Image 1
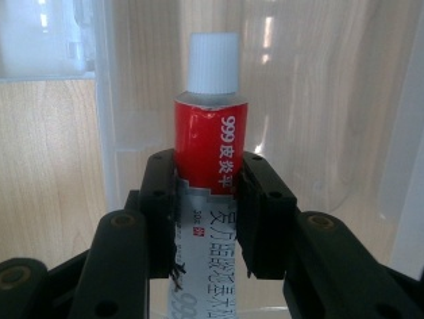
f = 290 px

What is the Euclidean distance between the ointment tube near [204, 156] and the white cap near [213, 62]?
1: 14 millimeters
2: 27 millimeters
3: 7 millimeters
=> 2
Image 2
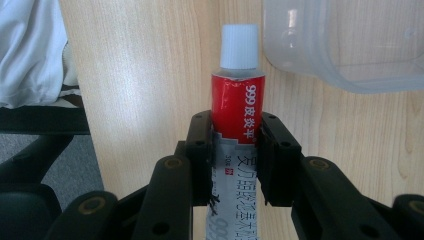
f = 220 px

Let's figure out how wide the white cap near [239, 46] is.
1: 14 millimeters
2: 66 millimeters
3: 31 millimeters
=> 1
